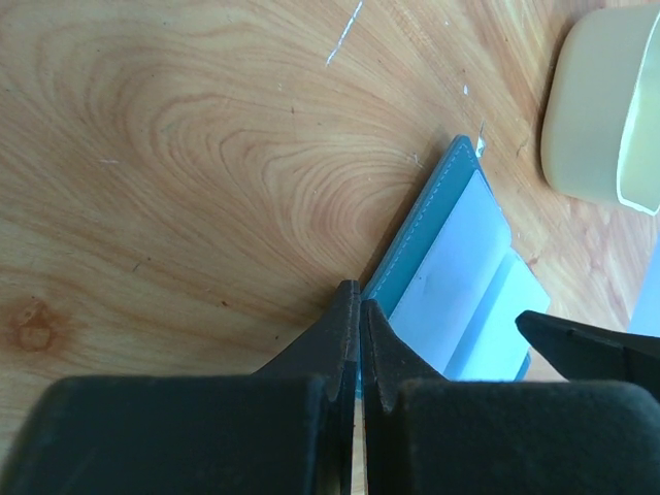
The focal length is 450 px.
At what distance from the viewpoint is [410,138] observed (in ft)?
0.517

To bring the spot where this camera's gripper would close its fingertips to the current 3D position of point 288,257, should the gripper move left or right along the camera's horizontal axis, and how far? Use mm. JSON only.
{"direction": "left", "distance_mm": 22}

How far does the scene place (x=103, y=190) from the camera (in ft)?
0.302

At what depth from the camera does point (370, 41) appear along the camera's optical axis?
13.3 centimetres

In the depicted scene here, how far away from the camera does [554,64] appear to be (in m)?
0.230

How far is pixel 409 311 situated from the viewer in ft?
0.549

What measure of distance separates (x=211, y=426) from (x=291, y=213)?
0.097 metres

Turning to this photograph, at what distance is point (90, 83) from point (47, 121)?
1.0 centimetres

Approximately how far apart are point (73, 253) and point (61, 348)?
0.065 feet

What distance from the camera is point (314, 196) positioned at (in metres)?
0.132

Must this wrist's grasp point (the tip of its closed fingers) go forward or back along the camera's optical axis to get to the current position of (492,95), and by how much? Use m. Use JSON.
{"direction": "forward", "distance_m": 0.042}

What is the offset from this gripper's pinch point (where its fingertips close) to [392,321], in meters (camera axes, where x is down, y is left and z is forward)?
(0.007, -0.013, 0.013)

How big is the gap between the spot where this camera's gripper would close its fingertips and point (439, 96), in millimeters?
84

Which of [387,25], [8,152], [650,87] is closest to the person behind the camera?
[8,152]

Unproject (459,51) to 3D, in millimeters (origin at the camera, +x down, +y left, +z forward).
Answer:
(-75, -49, 166)

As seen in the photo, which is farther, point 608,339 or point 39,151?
point 608,339

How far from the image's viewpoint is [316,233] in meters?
0.136

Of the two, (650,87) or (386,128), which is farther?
(650,87)

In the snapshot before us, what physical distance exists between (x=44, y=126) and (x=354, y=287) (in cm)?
9.4

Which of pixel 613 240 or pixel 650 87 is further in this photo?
pixel 613 240

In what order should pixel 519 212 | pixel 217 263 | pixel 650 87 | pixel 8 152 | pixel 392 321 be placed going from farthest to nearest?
pixel 650 87 → pixel 519 212 → pixel 392 321 → pixel 217 263 → pixel 8 152

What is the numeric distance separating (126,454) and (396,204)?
13.8cm

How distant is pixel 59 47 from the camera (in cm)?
8.1

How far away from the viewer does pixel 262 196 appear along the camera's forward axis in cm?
11.9

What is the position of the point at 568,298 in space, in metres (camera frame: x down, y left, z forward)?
(0.043, -0.200, 0.357)

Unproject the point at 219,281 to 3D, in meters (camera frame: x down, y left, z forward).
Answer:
(0.009, 0.028, 0.116)

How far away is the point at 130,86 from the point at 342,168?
2.52 inches
